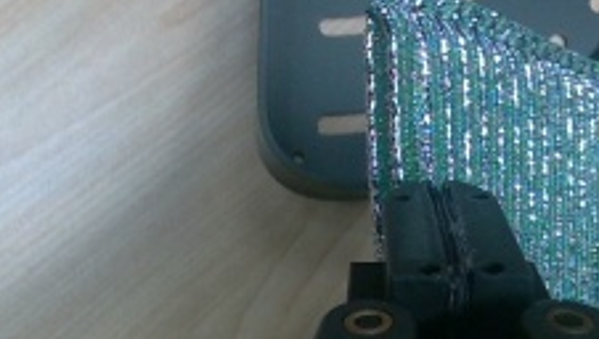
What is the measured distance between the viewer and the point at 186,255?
0.723 ft

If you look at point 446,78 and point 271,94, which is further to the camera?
point 271,94

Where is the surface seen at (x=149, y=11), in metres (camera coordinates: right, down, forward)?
(-0.056, -0.060, 0.234)

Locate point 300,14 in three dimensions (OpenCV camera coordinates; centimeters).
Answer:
(0.2, -6.1, 23.7)

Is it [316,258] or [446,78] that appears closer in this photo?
[446,78]

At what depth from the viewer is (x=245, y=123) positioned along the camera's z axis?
23.0 cm

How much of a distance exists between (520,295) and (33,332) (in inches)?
7.42

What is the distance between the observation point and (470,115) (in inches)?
5.43

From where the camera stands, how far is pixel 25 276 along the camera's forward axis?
0.706ft

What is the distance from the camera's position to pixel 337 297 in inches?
8.72

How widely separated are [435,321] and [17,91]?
19.6 centimetres

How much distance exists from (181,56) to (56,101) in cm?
4.7

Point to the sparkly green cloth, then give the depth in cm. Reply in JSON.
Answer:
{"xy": [515, 125], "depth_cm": 14.8}

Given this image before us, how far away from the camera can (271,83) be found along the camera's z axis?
0.757 ft

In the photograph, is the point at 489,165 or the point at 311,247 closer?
the point at 489,165

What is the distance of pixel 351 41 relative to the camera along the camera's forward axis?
237mm

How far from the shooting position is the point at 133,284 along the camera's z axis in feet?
0.713
